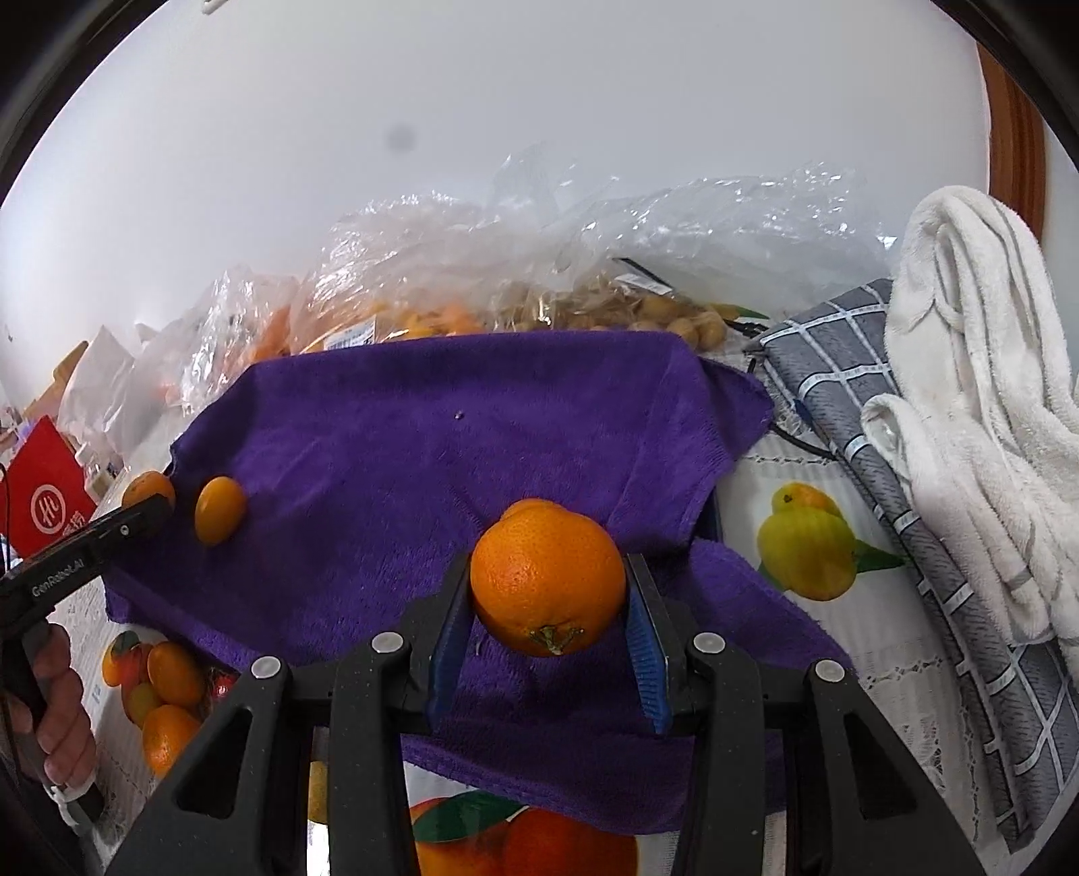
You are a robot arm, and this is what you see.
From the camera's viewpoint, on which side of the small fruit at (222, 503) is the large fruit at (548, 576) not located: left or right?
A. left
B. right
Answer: A
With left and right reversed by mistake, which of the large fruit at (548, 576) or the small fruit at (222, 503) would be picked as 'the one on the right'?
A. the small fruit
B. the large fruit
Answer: A
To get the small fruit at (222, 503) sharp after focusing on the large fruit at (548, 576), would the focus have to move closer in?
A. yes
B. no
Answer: B
